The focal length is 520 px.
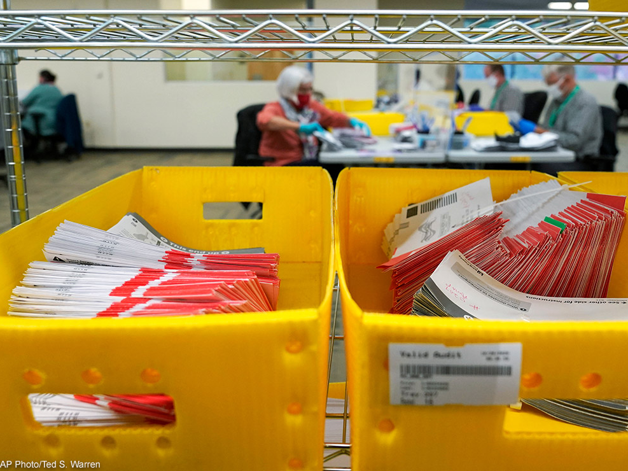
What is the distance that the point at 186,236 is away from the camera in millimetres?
1157

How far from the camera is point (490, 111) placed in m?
5.47

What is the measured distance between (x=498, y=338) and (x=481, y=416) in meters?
0.08

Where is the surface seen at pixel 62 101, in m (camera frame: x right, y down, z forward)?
(-3.31, -1.77, 6.92)

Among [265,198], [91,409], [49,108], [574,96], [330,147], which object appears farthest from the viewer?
[49,108]

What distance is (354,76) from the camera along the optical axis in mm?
7582

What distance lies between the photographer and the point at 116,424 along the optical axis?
24.4 inches

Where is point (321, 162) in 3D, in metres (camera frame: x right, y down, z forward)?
(0.05, -0.45, 3.22)

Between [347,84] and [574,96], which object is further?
[347,84]

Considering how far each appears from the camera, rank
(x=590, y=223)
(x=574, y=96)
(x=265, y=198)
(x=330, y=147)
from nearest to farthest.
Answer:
(x=590, y=223)
(x=265, y=198)
(x=330, y=147)
(x=574, y=96)

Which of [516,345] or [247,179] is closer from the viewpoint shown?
[516,345]

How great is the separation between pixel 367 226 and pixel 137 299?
0.60 metres

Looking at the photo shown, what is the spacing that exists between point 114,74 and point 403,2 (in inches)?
299

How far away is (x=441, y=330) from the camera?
0.45 metres

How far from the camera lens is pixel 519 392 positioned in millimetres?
461

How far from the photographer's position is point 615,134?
3.45m

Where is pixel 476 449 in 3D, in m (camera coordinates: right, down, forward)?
(0.15, 0.20, 0.49)

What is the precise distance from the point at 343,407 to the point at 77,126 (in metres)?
7.47

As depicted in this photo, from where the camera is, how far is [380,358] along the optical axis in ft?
1.52

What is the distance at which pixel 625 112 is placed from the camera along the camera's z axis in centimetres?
985

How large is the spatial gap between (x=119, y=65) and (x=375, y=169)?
7610 millimetres

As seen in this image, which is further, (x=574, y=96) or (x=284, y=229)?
(x=574, y=96)

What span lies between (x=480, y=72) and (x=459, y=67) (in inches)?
117
